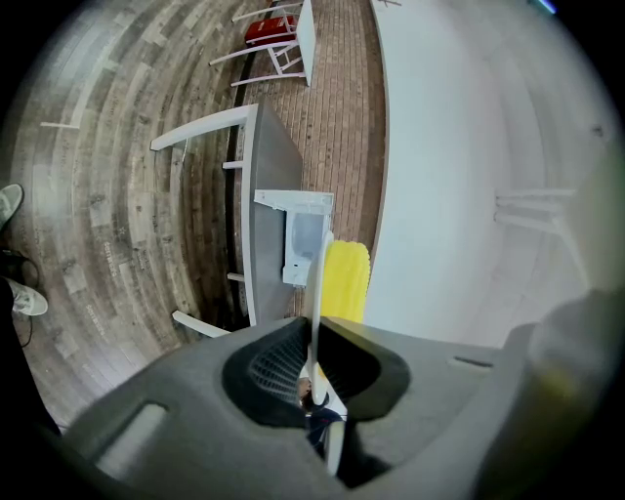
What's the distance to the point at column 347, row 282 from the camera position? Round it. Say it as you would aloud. fourteen centimetres
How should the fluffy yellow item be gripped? Close the gripper gently around it, since it looks soft and will squash easily.
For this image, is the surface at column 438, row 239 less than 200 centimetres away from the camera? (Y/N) Y
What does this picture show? A fisheye view from a gripper shows a table with a white plastic item near a fluffy yellow item, with a chair, a plank floor and someone's shoes also in view.
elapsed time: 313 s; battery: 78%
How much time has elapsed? The elapsed time is 313 s.
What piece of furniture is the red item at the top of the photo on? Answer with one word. Chair
